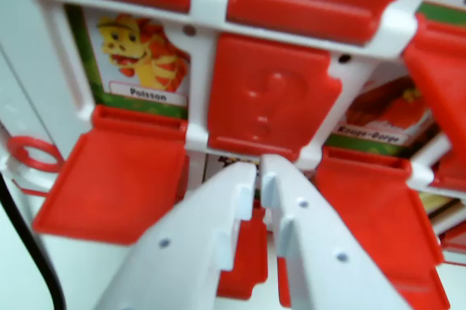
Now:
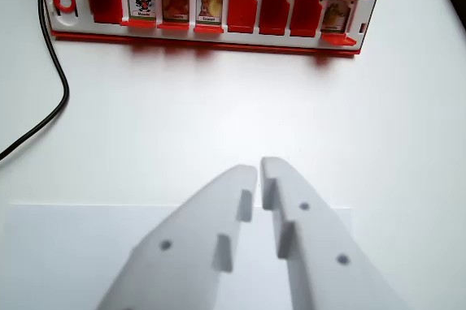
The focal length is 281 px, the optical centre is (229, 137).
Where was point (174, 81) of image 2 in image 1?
out of view
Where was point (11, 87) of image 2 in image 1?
out of view
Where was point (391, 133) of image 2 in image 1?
out of view
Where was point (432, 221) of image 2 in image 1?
out of view
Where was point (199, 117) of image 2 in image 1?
out of view
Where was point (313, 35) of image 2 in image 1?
out of view
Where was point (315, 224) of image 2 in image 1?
on the gripper
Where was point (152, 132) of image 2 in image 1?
out of view
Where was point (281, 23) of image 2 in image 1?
out of view
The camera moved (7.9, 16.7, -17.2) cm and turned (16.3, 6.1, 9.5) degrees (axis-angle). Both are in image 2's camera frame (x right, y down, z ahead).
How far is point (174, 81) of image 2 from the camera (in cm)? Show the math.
In image 1: out of view, so can't triangulate
Depth by eye ≈ 27.7 cm
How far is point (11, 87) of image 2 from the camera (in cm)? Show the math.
In image 1: out of view, so can't triangulate
Depth by eye ≈ 25.6 cm
